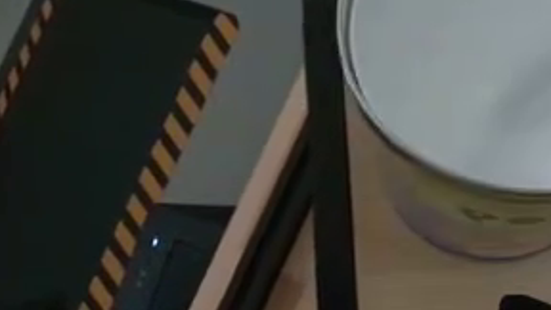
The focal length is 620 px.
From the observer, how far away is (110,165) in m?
1.38

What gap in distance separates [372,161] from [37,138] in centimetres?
137.5

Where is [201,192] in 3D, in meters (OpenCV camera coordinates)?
(-0.158, 0.080, 1.308)

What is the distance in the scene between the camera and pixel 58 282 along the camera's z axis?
133.1cm

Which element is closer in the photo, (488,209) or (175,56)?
(488,209)

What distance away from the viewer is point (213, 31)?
140.7 centimetres

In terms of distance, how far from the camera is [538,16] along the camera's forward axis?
10.7cm

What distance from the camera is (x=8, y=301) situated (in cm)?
134.6

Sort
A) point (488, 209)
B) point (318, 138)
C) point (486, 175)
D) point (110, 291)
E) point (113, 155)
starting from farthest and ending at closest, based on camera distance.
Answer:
point (113, 155) → point (110, 291) → point (318, 138) → point (488, 209) → point (486, 175)

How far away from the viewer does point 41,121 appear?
1.46 m

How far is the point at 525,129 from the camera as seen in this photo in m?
0.10

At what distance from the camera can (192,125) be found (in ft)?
4.46

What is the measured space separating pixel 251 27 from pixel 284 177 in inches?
42.47

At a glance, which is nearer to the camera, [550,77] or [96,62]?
[550,77]

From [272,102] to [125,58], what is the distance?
0.38m

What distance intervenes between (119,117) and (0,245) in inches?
16.08

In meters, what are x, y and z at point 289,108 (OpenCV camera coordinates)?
(0.008, -0.027, 0.373)

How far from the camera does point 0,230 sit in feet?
4.60

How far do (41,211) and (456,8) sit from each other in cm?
141.0

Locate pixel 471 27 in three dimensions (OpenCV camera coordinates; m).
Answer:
(0.033, -0.021, 0.109)

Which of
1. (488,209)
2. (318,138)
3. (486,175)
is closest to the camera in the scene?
(486,175)
